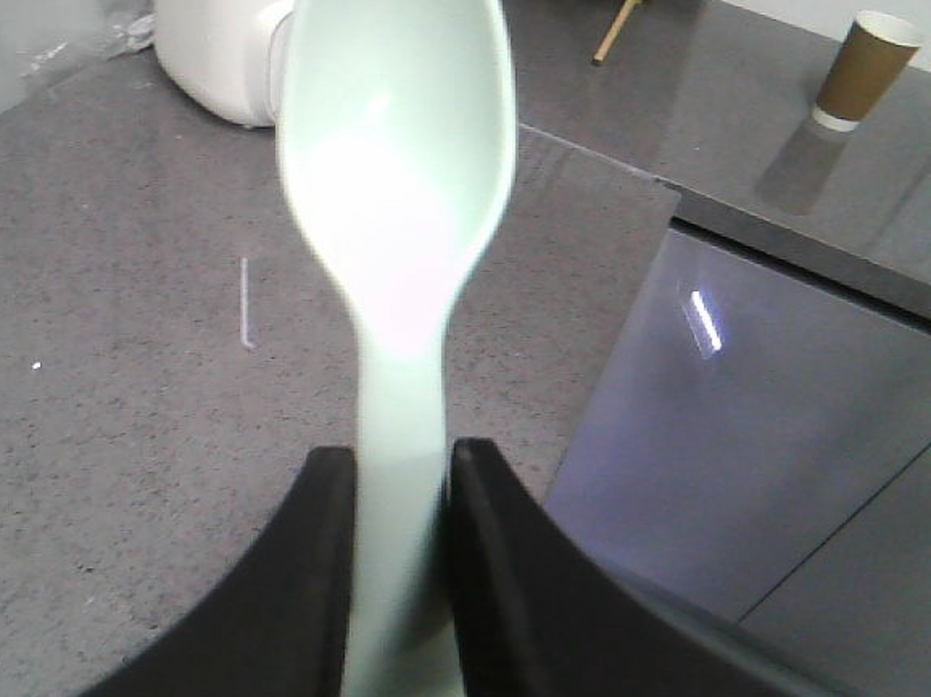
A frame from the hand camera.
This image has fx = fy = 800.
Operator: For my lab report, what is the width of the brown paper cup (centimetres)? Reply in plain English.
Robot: The true width of the brown paper cup is 7.1 centimeters.
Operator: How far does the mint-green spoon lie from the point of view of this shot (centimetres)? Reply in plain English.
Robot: From the lens, the mint-green spoon is about 15.9 centimeters away.
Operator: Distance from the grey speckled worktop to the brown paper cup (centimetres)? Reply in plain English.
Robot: The 3D distance between the brown paper cup and the grey speckled worktop comes to 96.1 centimeters.
